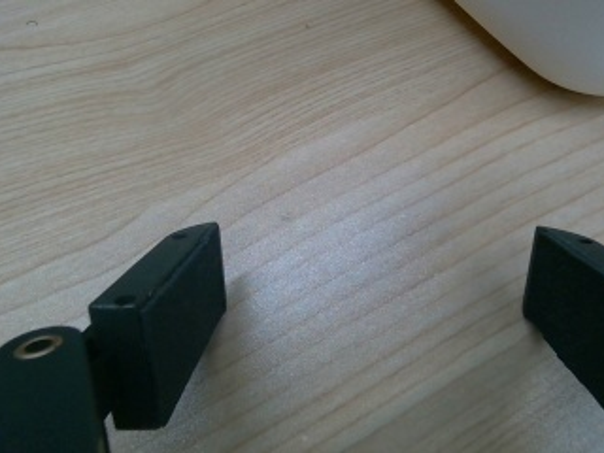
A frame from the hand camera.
- depth to the white bin @ (595, 44): 108mm.
- point (29, 87) depth beyond point (119, 323): 81mm.
- farther from camera (point (257, 385) vs point (163, 350)): Point (257, 385).
- estimated 3D distance, point (163, 350) to the white bin @ (595, 44): 133mm.
- d(point (257, 385), point (367, 116)): 87mm.
- point (367, 116) range from camera: 132mm.
